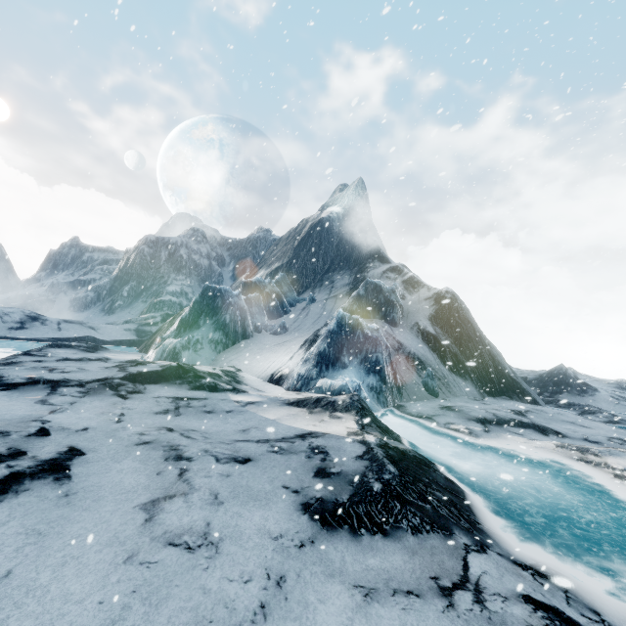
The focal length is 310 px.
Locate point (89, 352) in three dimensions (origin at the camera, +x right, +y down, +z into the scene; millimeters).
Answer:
(-18064, 3202, 25297)

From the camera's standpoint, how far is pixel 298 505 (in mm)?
6410

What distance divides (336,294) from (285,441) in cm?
3106

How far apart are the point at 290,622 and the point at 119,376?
1331 centimetres

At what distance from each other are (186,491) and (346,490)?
3.38 metres

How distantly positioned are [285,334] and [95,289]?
5558cm

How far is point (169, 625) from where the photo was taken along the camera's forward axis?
12.1ft

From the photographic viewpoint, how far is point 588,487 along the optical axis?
10.7 metres

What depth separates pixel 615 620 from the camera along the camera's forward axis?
4.84 m

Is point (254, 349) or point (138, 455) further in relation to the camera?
point (254, 349)

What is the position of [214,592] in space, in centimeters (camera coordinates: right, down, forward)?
(-131, 372, 417)

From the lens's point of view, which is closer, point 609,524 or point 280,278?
point 609,524

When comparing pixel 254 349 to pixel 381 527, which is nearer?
pixel 381 527

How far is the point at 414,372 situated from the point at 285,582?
21977 millimetres

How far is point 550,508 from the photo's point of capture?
358 inches

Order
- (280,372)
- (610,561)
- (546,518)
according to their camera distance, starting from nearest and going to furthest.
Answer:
(610,561)
(546,518)
(280,372)

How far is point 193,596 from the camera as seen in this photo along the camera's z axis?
4.08m

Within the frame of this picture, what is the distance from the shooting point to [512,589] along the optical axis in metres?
4.91

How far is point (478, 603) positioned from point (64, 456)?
8.65 meters

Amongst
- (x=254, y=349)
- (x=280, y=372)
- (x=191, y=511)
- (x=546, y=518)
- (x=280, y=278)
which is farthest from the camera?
(x=280, y=278)

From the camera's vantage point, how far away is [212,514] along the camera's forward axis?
578cm

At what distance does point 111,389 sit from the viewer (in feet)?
42.1

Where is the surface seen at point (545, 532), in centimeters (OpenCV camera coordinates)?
(569, 538, 766)
